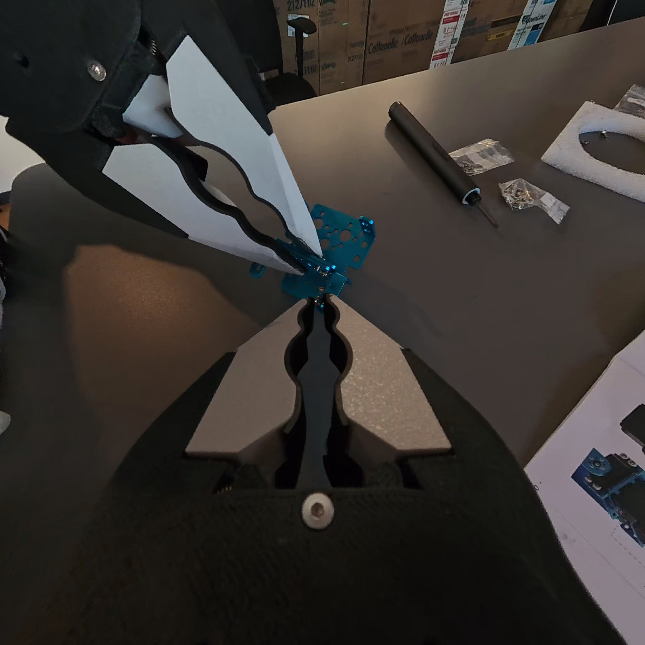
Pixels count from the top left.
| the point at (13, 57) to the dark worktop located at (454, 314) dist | 23.6 cm. |
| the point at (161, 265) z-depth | 20.9 cm. |
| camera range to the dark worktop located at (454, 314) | 18.7 cm. |
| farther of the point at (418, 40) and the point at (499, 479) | The point at (418, 40). |
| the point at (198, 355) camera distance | 17.4 cm. |
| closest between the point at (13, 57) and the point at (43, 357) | The point at (13, 57). |
